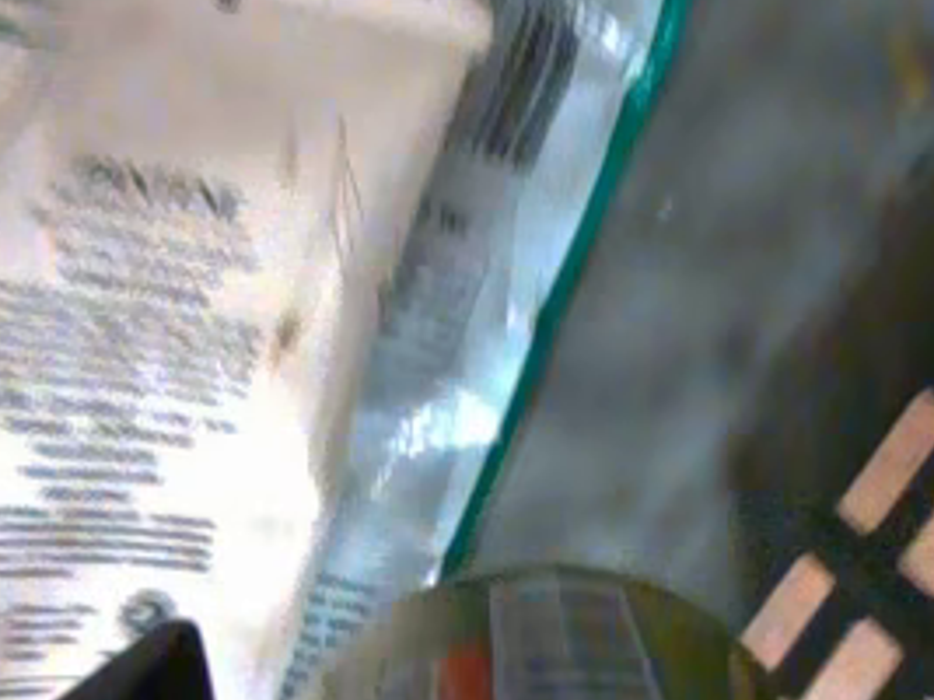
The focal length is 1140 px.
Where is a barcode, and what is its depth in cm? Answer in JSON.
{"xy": [571, 670], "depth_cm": 10.0}
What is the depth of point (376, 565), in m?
0.20
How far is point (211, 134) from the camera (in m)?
0.16
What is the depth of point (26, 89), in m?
0.16
